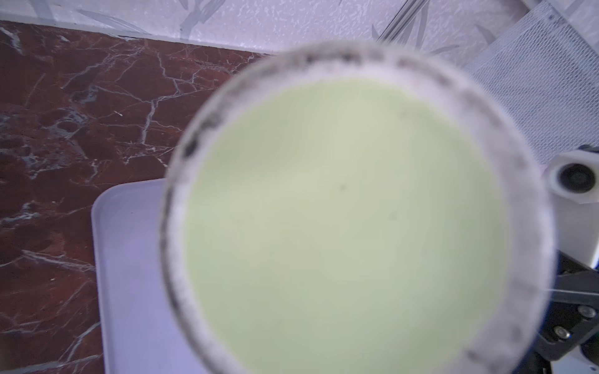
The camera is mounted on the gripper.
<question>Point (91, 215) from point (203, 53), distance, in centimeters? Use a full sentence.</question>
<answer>From point (91, 215) to point (203, 53) it is 35.6cm.</answer>
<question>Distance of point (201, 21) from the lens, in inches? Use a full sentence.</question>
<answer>From where the picture was taken, point (201, 21) is about 17.5in away.</answer>
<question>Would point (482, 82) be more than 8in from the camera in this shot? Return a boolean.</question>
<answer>true</answer>
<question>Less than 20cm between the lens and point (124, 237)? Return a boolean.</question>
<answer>false</answer>
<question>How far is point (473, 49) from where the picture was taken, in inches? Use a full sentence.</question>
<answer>The distance between the lens and point (473, 49) is 21.8in.</answer>
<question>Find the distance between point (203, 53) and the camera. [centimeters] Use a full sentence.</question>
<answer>The camera sees point (203, 53) at a depth of 44.3cm.</answer>
